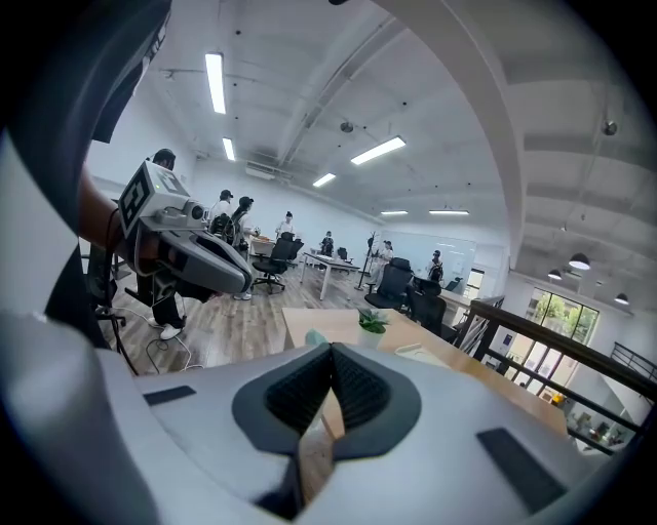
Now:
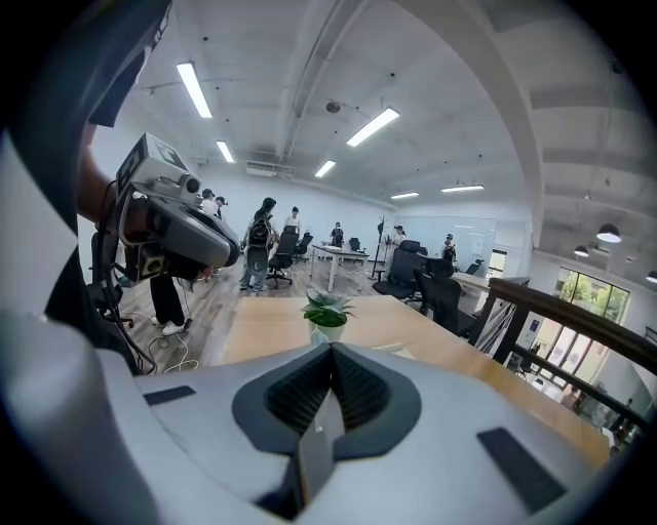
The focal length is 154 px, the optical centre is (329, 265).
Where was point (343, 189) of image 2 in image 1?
[337, 200]
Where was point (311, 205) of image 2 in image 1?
[304, 212]
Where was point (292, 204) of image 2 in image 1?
[286, 209]
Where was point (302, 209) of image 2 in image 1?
[295, 215]
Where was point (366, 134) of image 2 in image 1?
[372, 156]
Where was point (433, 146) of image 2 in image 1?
[427, 171]
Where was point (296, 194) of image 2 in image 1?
[290, 199]
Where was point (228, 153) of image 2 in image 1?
[231, 150]
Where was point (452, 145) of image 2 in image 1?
[444, 172]
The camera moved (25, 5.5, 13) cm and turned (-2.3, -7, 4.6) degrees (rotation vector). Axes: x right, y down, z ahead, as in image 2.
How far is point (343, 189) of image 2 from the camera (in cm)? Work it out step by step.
Match in image 1: (337, 200)
Lens distortion: small
Without the rotation = (337, 200) rotated by (2.3, 7, -4.6) degrees = (351, 191)
Parallax in x = 351 - 343 = 8 px, too small to triangulate
Depth ≈ 519.5 cm
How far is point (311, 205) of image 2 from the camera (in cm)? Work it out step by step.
Match in image 1: (304, 212)
Lens distortion: small
Without the rotation = (304, 212) rotated by (2.3, 7, -4.6) degrees = (318, 207)
Parallax in x = 318 - 311 = 7 px, too small to triangulate
Depth ≈ 497.4 cm
